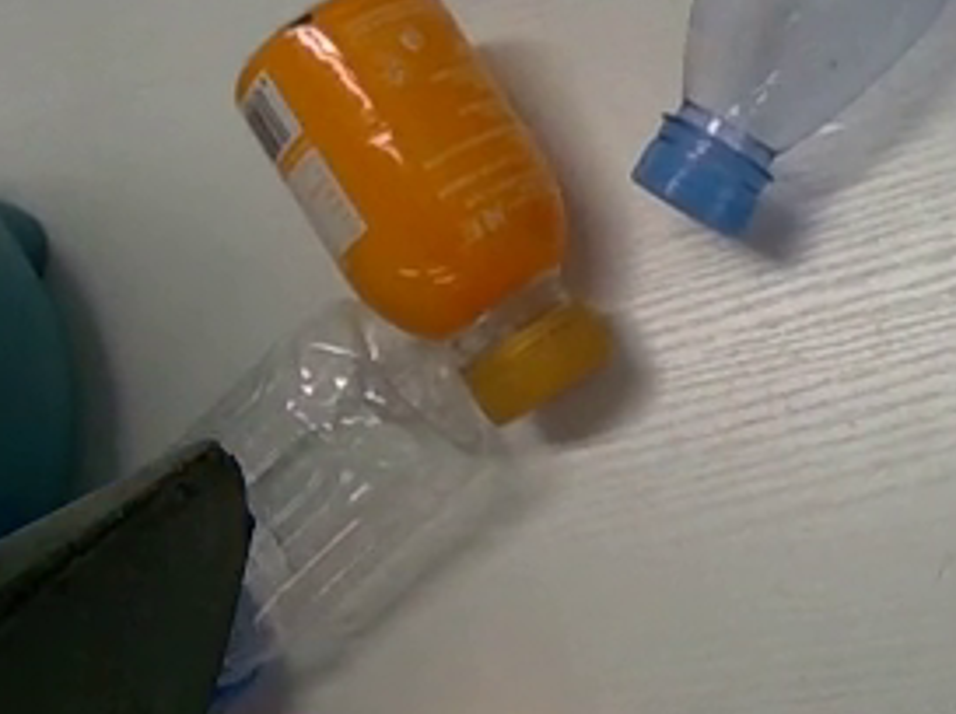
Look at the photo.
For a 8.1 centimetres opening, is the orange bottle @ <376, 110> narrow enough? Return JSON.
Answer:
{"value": true}
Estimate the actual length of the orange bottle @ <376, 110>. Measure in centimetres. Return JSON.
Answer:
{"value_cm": 11.7}
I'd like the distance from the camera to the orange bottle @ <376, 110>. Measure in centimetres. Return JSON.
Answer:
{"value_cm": 34.8}
